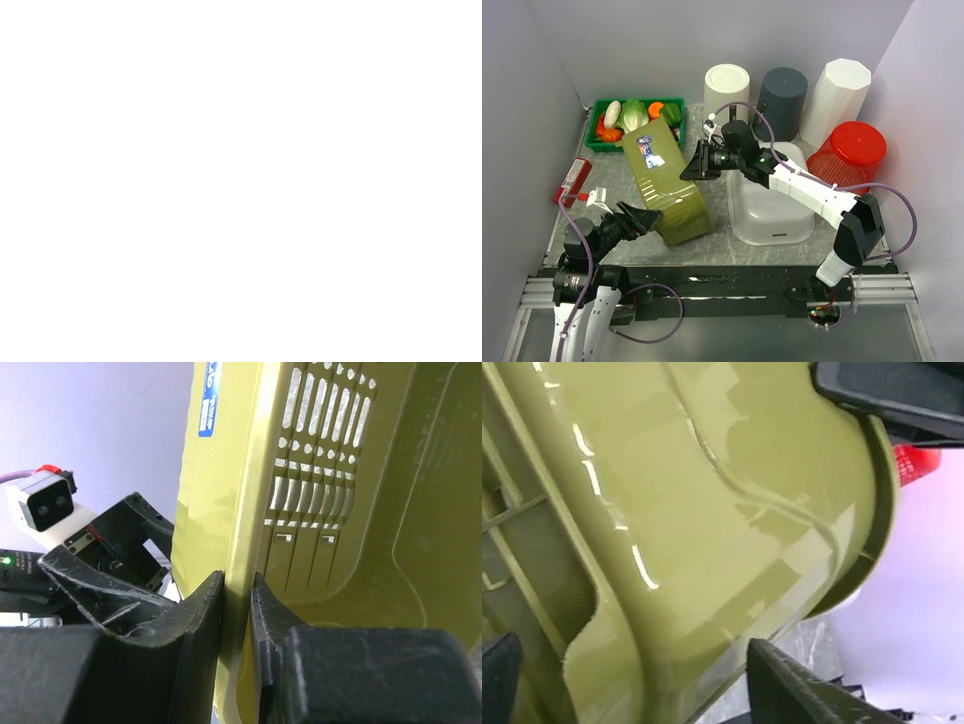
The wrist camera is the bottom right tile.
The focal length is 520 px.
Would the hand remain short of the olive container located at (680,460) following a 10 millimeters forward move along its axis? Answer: yes
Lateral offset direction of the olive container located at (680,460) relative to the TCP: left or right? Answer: right
